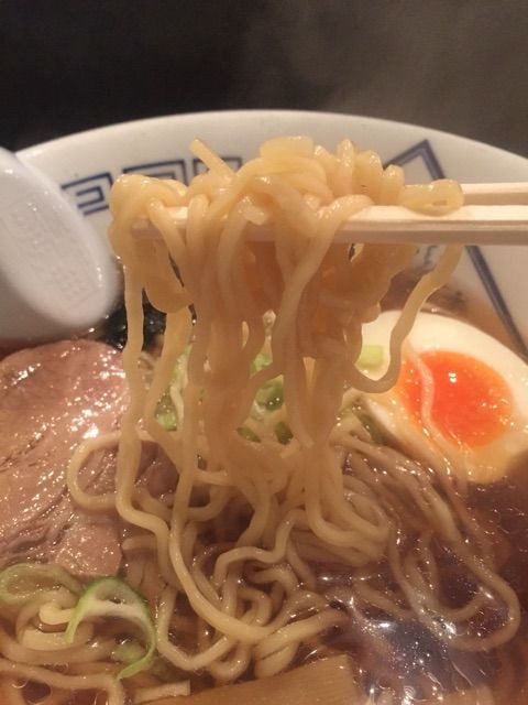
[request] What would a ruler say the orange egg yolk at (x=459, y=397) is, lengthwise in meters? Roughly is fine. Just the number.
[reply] 0.03
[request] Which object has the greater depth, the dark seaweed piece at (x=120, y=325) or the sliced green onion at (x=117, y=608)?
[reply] dark seaweed piece
